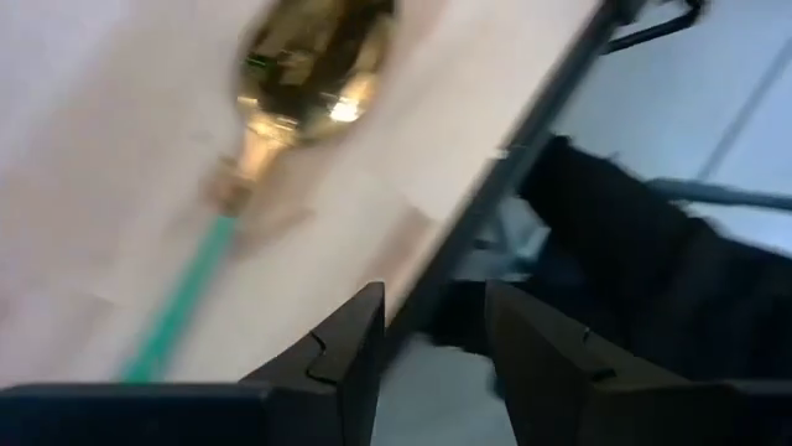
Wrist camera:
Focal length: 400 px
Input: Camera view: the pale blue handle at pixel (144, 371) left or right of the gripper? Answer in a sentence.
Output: To center on the pale blue handle at pixel (144, 371), the arm must translate left.
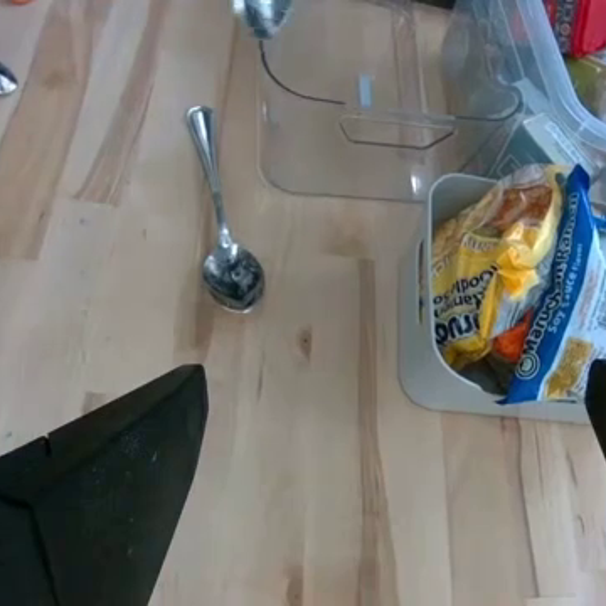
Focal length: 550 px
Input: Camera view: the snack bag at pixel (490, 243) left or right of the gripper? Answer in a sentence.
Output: To center on the snack bag at pixel (490, 243), the arm must translate right.
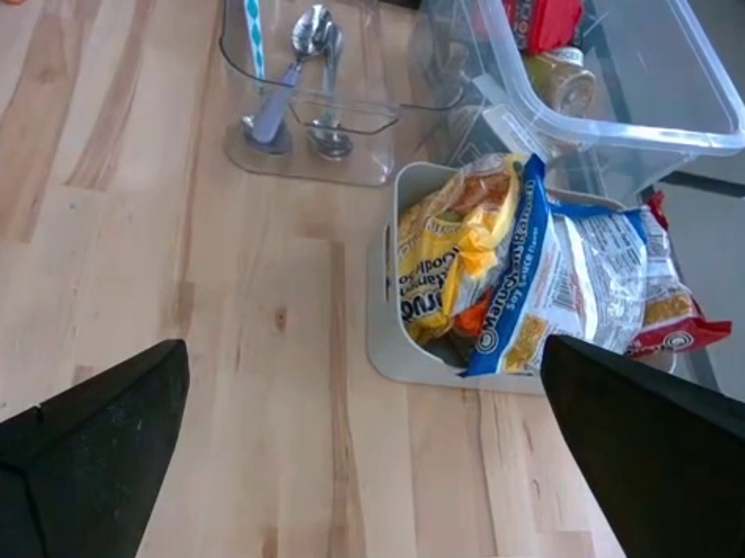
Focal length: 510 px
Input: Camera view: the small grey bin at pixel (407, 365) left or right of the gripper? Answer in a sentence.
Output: To center on the small grey bin at pixel (407, 365), the arm must translate right.
